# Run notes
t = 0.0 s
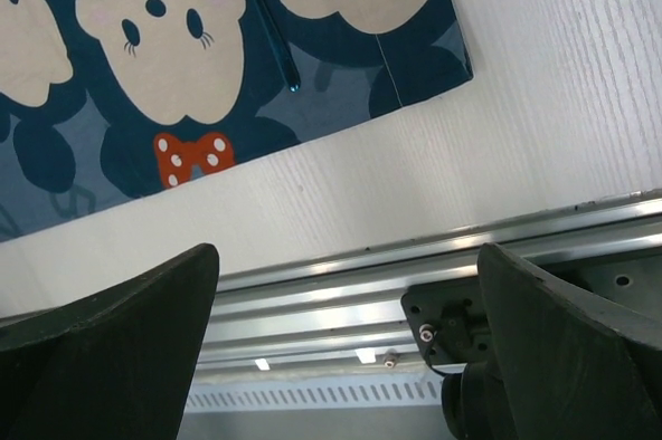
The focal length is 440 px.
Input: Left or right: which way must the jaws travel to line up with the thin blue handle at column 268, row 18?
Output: I'd say left.
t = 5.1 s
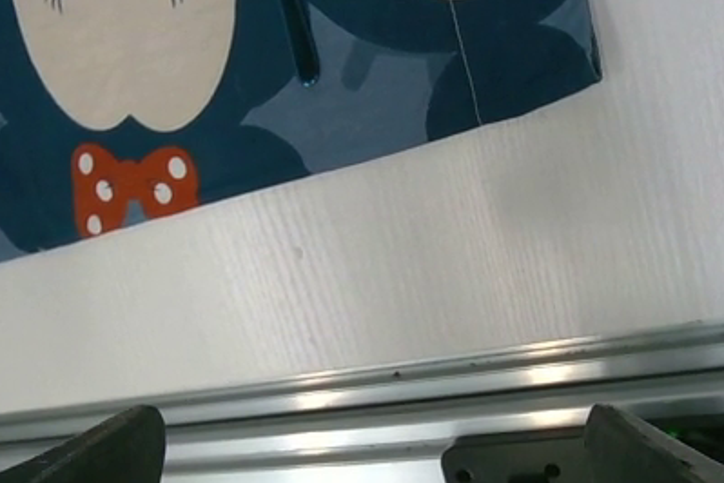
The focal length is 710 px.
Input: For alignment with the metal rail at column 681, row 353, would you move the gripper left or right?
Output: Right, no doubt.
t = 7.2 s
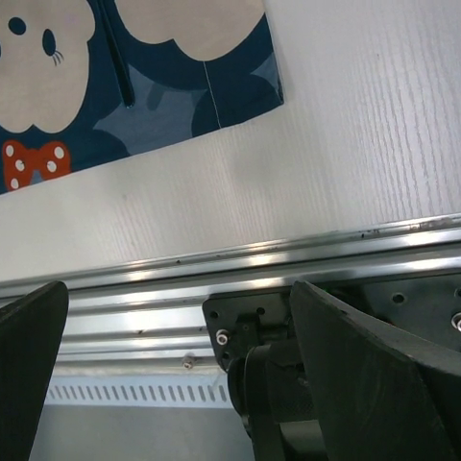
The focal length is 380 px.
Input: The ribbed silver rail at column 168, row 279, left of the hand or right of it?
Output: The answer is left.
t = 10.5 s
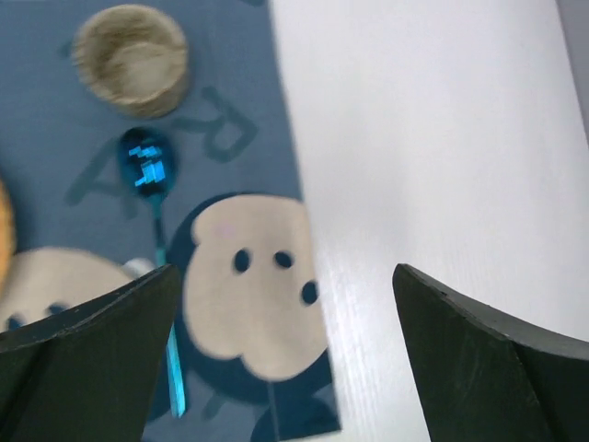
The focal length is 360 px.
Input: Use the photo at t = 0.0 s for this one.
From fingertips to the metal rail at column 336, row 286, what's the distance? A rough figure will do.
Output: 213 millimetres away.
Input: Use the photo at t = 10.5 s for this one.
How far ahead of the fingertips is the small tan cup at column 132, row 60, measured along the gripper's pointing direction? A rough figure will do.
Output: That'd be 192 millimetres.
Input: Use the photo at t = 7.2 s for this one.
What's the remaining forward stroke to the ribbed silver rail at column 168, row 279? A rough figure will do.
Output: I'd say 105 millimetres.
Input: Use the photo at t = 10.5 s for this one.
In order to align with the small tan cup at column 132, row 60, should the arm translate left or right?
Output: For the small tan cup at column 132, row 60, it's left.
